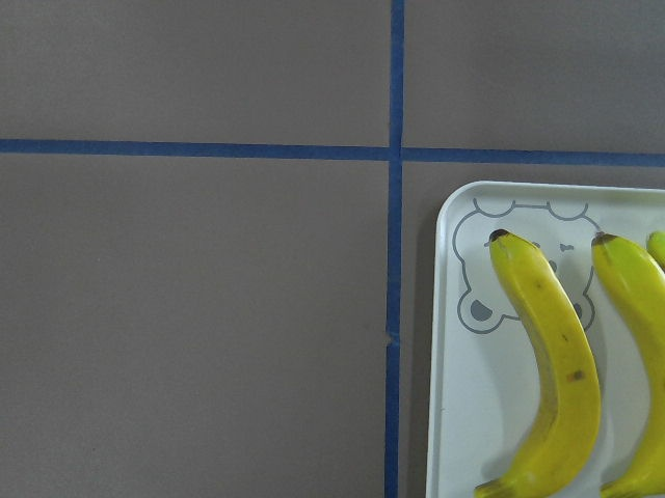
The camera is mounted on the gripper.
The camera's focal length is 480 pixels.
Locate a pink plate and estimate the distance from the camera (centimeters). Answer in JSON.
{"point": null, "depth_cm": null}
How far does the camera sit from the banana at (551, 363)? In centimeters, please. Answer in JSON.
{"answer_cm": 32.6}
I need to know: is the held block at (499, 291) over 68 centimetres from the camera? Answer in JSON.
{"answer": null}
